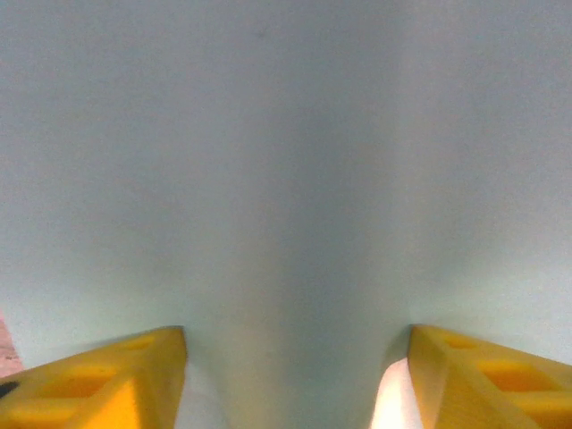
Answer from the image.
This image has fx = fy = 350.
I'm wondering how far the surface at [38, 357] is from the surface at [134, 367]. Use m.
0.049 m.
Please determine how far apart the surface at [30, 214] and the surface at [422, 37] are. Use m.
0.092 m.
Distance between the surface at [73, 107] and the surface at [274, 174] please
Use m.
0.043 m.
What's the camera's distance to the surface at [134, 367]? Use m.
0.069 m.
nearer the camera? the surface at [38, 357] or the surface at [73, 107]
The surface at [73, 107].
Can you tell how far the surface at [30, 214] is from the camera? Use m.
0.080 m.
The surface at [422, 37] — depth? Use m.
0.066 m.
